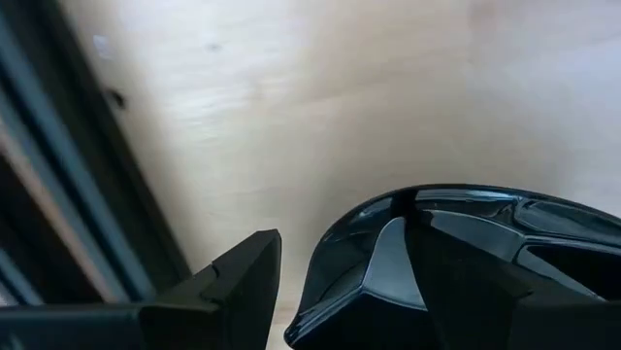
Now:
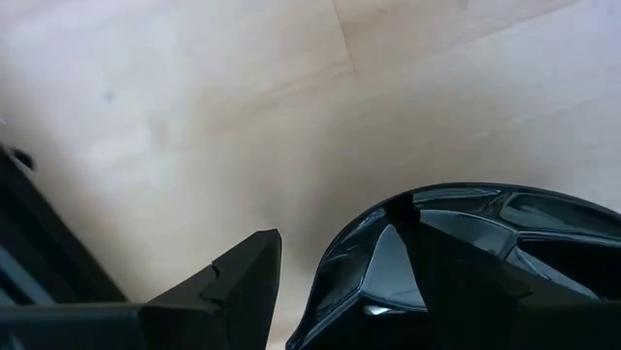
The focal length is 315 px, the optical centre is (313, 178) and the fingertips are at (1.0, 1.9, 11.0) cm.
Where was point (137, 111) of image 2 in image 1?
[239, 67]
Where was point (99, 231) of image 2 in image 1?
[172, 183]
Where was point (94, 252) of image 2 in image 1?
[162, 202]
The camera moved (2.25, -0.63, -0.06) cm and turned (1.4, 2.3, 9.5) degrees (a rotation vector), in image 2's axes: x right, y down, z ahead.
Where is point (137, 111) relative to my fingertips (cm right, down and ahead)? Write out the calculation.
Same point in image 1: (239, 67)
Lens distortion: small
Corrected for the turn = (239, 67) rotated by (-1.4, -2.3, -9.5) degrees = (209, 89)
Parallax in x = 209 − 137 = 72 px
Pixels from centre = 209 − 313 = -104 px
Depth = (focal length × move right − pixels from centre × move ahead) ÷ parallax = (315 × 2.25 − (-104) × (-0.06)) ÷ 72 = (708.75 − 6.24) ÷ 72 = 702.51 ÷ 72 = 9.8 cm
Right of the camera = (x − centre x) × depth ÷ focal length = (137 − 313) × 9.8 ÷ 315 = -5.5 cm
Down from the camera = (y − centre y) × depth ÷ focal length = (111 − 178) × 9.8 ÷ 315 = -2.1 cm
From the fingertips = (right, down, depth) − fingertips = (-5.5, -2.1, 9.8) − (1.0, 1.9, 11.0) = (-6.5, -4.0, -1.2) cm
Between the fingers? no
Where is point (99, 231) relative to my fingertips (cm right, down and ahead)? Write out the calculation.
Same point in image 1: (172, 183)
Lens distortion: small
Corrected for the turn = (172, 183) rotated by (-1.4, -2.3, -9.5) degrees = (160, 216)
Parallax in x = 160 − 99 = 61 px
Pixels from centre = 160 − 313 = -153 px
Depth = (focal length × move right − pixels from centre × move ahead) ÷ parallax = (315 × 2.25 − (-153) × (-0.06)) ÷ 61 = (708.75 − 9.18) ÷ 61 = 699.57 ÷ 61 = 11.5 cm
Right of the camera = (x − centre x) × depth ÷ focal length = (99 − 313) × 11.5 ÷ 315 = -7.8 cm
Down from the camera = (y − centre y) × depth ÷ focal length = (231 − 178) × 11.5 ÷ 315 = 1.9 cm
From the fingertips = (right, down, depth) − fingertips = (-7.8, 1.9, 11.5) − (1.0, 1.9, 11.0) = (-8.8, 0.0, 0.5) cm
Between the fingers? no
